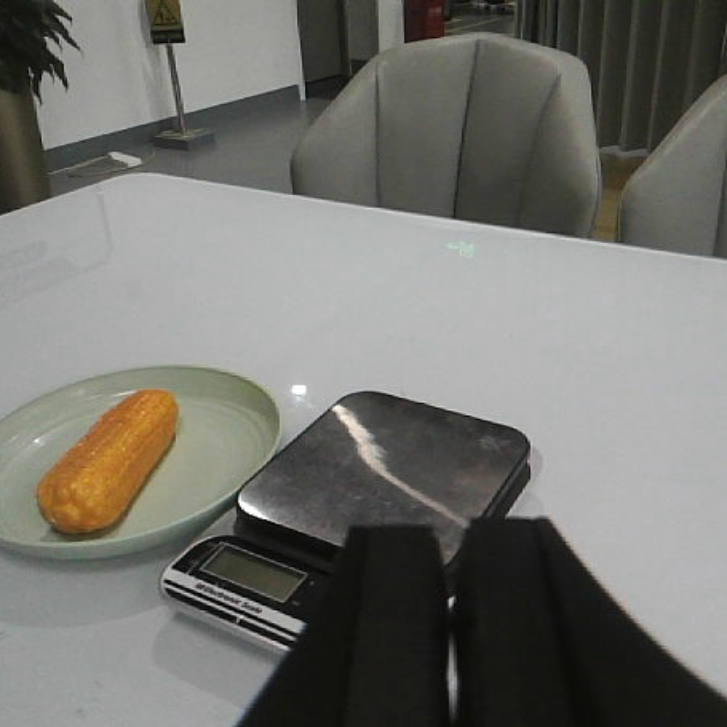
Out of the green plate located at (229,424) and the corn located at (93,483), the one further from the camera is the green plate.
